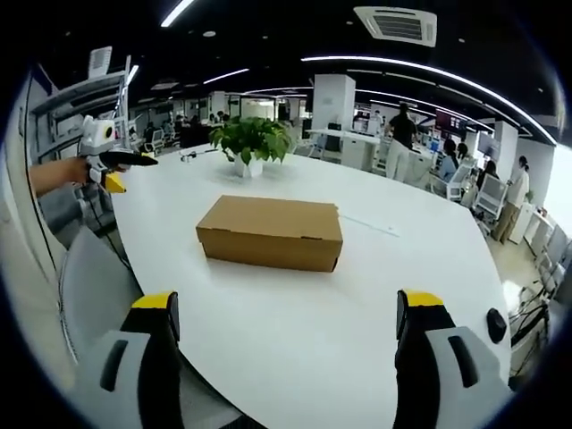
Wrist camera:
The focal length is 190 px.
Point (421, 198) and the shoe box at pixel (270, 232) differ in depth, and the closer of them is the shoe box at pixel (270, 232).
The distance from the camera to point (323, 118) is 520.6 cm.
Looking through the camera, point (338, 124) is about 487.6 cm away.
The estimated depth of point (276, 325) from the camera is 27.4 cm.
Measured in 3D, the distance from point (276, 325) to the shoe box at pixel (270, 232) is 17.1 cm.
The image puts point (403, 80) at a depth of 371.0 cm.
